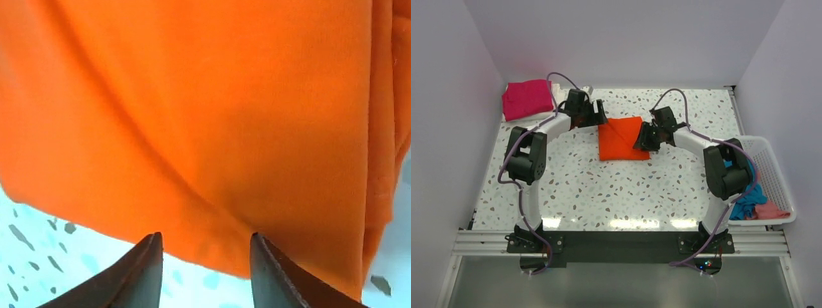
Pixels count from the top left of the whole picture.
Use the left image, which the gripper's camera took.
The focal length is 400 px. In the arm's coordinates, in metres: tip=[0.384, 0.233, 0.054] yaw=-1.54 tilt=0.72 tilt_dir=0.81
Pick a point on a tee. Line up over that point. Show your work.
Tee: pixel (181, 96)
Going straight down, the gripper lands at: (227, 223)
Gap right in the picture ≈ -0.017 m
Gap up in the picture ≈ 0.051 m
Picture right, in the arm's axes = (cos(yaw), sin(yaw)) = (cos(-1.54), sin(-1.54)) = (0.031, -1.000)
Picture up, in the arm's axes = (-sin(yaw), cos(yaw)) = (1.000, 0.031)
Move = gap right × picture right + gap up × picture up = -0.017 × (0.031, -1.000) + 0.051 × (1.000, 0.031) = (0.050, 0.019) m
Goal = tip + move = (0.384, 0.233) + (0.050, 0.019) = (0.434, 0.252) m
Distance to move = √(0.050² + 0.019²) = 0.053 m
Already lined up (within 0.02 m)? 0.053 ≥ 0.02, so no
